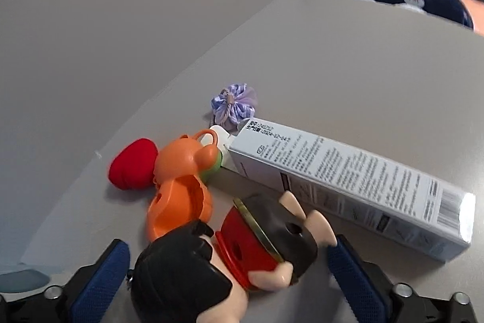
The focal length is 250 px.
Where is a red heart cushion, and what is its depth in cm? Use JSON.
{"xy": [132, 165], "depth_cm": 17.4}
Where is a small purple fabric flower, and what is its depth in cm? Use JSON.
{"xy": [234, 102], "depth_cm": 18.4}
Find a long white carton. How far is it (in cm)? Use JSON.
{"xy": [353, 182], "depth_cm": 10.1}
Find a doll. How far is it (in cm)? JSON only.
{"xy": [222, 273], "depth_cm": 8.1}
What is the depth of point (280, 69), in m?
0.21
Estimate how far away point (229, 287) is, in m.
0.08
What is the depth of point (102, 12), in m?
0.18
